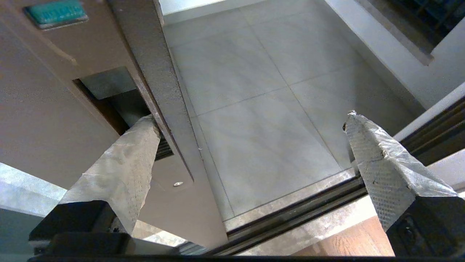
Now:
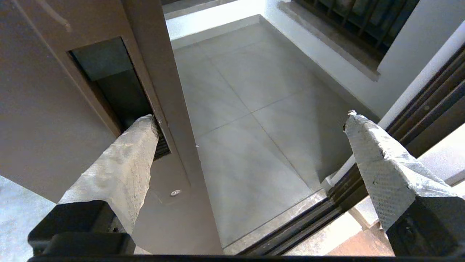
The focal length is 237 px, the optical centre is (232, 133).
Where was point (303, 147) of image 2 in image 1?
[337, 125]
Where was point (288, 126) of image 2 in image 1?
[324, 102]
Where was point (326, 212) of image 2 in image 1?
[354, 189]
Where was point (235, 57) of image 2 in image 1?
[277, 26]
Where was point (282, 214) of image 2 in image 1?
[309, 186]
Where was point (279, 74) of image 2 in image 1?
[321, 49]
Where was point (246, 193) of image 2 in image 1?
[276, 162]
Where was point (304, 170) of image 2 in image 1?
[335, 147]
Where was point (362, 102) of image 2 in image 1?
[405, 86]
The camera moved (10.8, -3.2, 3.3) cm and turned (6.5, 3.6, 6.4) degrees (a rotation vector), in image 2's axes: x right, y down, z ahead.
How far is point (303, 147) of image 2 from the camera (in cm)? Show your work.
Match in image 1: (337, 125)
Lens distortion: small
With the camera's turn undone = (337, 125) rotated by (-6.5, -3.6, -6.4) degrees = (320, 141)
Shift in x = 320 - 303 = 17 px
Pixels from centre = 320 - 232 = 88 px
Depth = (focal length · move right - pixels from centre · move ahead) / shift = (237 · 10.8 - 88 · 3.3) / 17 = (2559.6 - 290.4) / 17 = 2269.2 / 17 = 133.5 cm
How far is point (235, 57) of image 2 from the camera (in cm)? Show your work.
Match in image 1: (277, 26)
Lens distortion: small
With the camera's turn undone = (277, 26) rotated by (-6.5, -3.6, -6.4) degrees = (250, 54)
Shift in x = 250 - 235 = 15 px
Pixels from centre = 250 - 232 = 18 px
Depth = (focal length · move right - pixels from centre · move ahead) / shift = (237 · 10.8 - 18 · 3.3) / 15 = (2559.6 - 59.4) / 15 = 2500.2 / 15 = 166.7 cm
